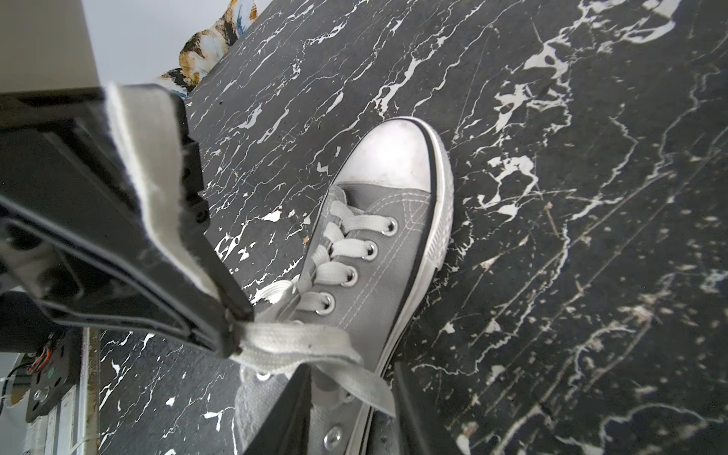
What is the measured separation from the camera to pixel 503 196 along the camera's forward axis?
0.516 feet

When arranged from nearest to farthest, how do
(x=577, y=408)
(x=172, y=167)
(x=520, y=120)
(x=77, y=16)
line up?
(x=172, y=167) → (x=77, y=16) → (x=577, y=408) → (x=520, y=120)

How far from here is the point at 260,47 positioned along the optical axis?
40.8 cm

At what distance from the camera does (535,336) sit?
125mm

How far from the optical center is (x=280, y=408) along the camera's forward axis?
72mm

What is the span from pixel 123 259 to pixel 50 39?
0.076m

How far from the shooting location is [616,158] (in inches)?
5.50

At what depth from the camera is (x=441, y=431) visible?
0.214ft

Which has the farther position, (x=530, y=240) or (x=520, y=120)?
(x=520, y=120)

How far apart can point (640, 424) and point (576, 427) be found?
0.070 ft

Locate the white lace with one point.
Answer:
(300, 346)

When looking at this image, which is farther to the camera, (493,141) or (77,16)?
(493,141)

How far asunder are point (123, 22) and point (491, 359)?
675mm

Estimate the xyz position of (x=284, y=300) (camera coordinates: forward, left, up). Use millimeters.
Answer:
(138, 38, -35)

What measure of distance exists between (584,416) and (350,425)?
0.100m

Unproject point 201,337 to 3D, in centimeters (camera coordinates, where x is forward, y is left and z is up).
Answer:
(8.1, 4.8, -3.2)

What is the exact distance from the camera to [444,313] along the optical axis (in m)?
0.146

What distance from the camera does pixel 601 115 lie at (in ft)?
0.496
